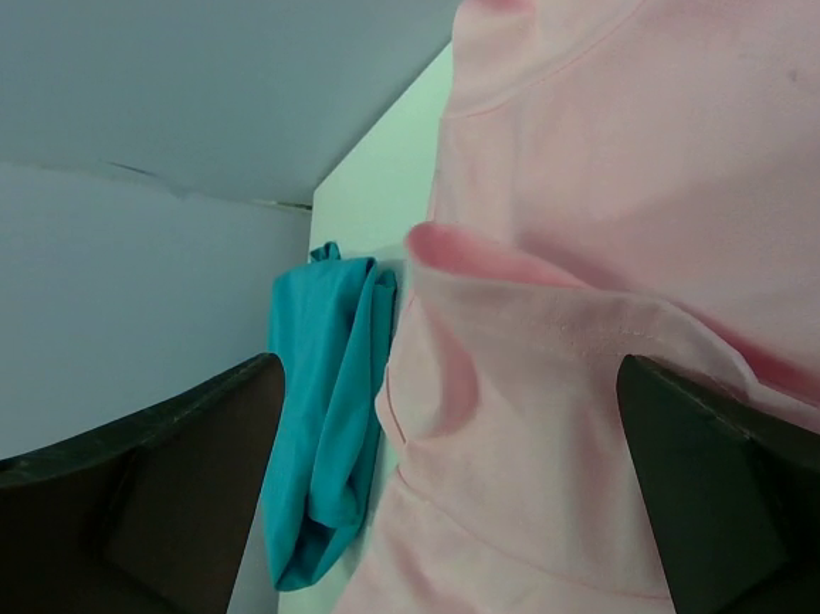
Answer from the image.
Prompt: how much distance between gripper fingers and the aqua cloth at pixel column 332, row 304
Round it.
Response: ~0.20 metres

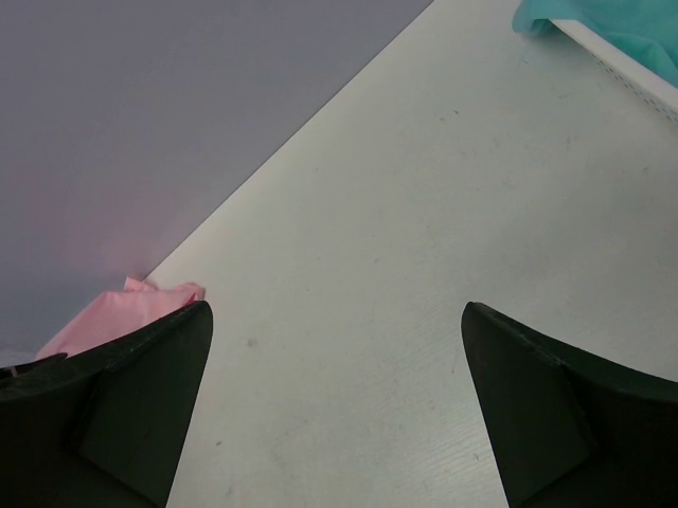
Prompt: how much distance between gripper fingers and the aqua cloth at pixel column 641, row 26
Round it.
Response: ~0.33 metres

